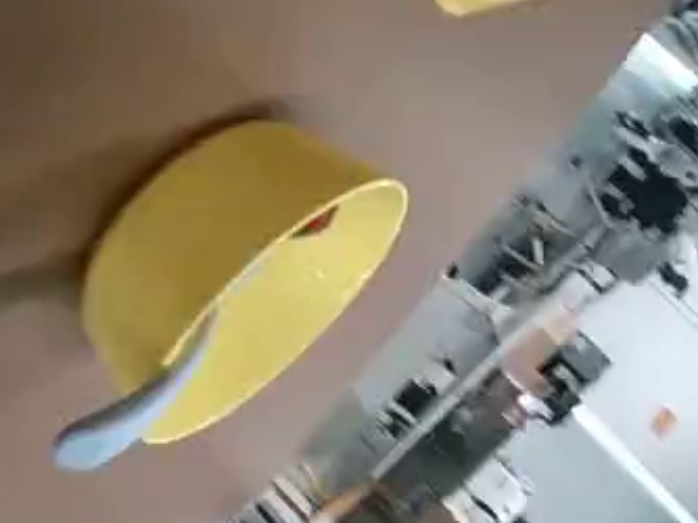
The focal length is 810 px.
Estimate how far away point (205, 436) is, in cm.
55.3
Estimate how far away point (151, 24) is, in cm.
18.8
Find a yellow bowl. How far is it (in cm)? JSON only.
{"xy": [237, 235], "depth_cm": 21.7}
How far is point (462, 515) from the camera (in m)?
4.642
